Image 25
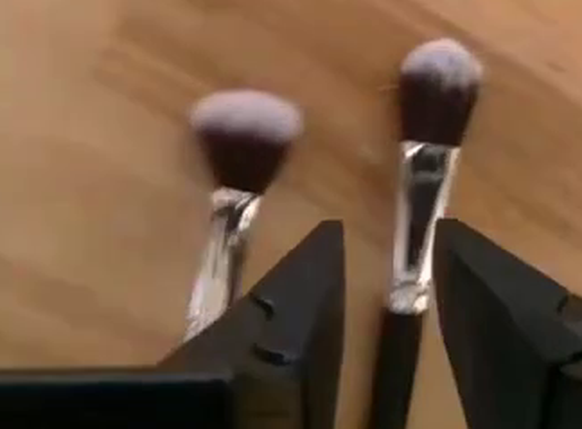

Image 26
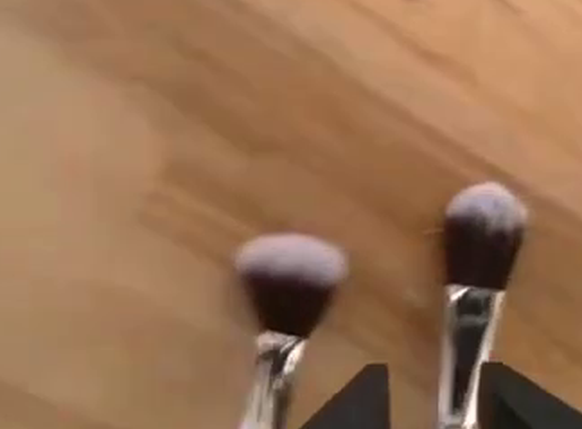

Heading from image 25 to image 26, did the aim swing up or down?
up
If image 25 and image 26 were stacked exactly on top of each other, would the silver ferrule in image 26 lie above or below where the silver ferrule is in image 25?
below
